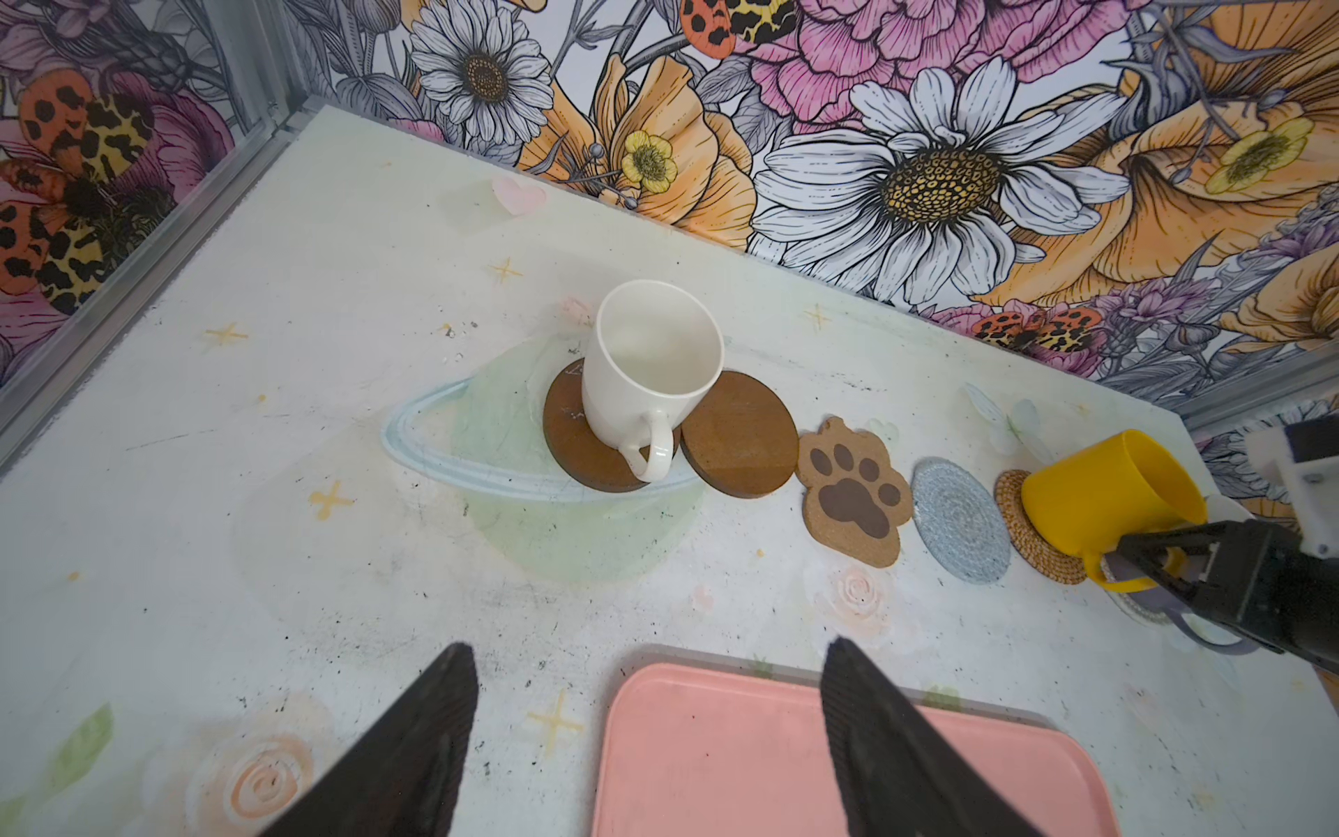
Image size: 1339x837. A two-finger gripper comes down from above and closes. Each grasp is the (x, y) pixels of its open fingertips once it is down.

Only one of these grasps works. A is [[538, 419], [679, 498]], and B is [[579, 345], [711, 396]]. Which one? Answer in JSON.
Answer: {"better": "B", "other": "slips"}

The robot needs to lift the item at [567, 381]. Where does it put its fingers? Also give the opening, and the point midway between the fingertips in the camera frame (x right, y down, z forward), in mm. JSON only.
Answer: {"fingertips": [[577, 345], [706, 409]], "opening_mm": 90, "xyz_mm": [-6, -15, 298]}

